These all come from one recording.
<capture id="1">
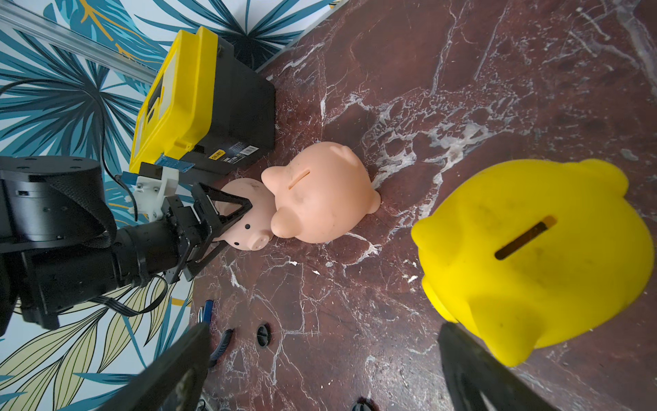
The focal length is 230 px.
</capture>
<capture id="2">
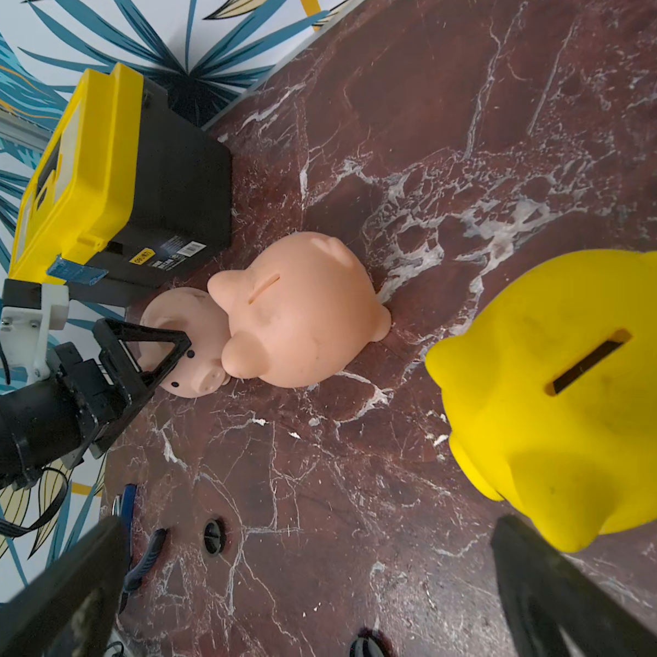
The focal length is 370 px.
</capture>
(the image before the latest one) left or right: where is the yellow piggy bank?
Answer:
right
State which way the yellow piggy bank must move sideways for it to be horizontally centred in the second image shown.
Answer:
left
